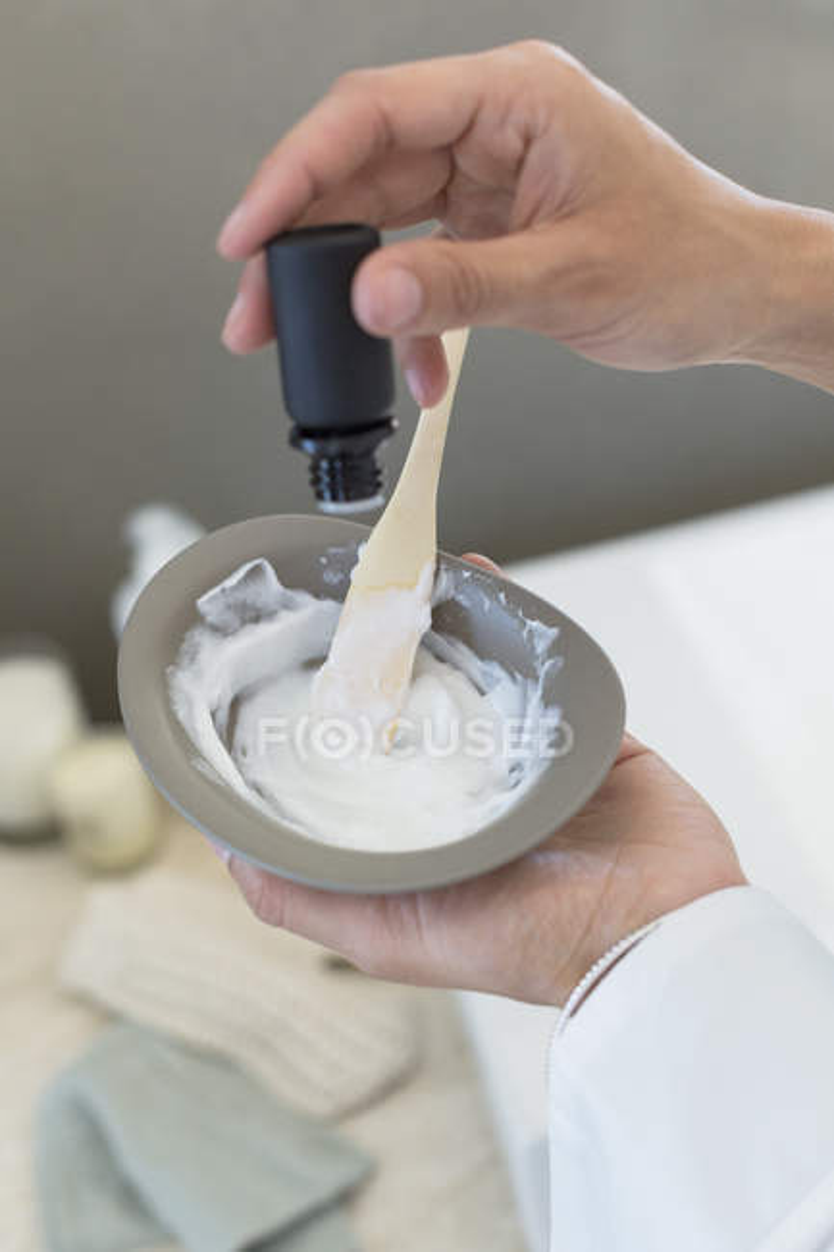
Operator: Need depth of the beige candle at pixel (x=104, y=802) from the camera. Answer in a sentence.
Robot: The beige candle at pixel (x=104, y=802) is at a depth of 854 mm.
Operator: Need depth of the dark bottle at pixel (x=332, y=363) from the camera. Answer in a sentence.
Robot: The dark bottle at pixel (x=332, y=363) is at a depth of 453 mm.
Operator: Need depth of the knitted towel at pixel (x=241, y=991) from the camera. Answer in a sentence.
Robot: The knitted towel at pixel (x=241, y=991) is at a depth of 784 mm.
